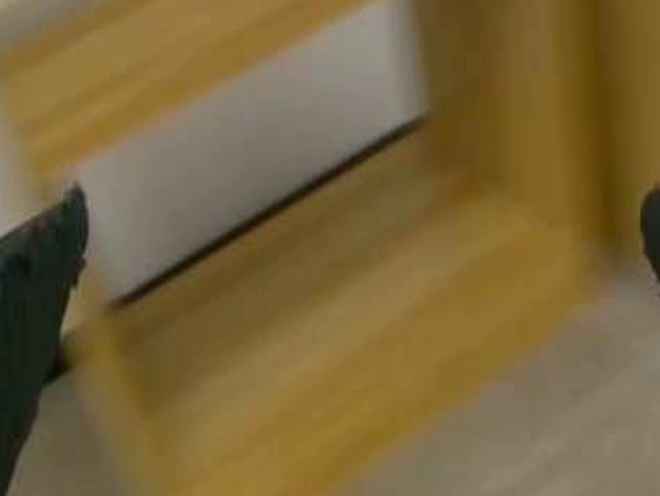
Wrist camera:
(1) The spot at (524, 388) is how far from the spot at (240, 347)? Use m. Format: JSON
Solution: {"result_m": 0.342}
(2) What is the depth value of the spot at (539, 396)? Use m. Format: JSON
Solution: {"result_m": 0.786}
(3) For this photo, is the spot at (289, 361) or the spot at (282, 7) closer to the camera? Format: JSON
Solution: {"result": "spot at (282, 7)"}
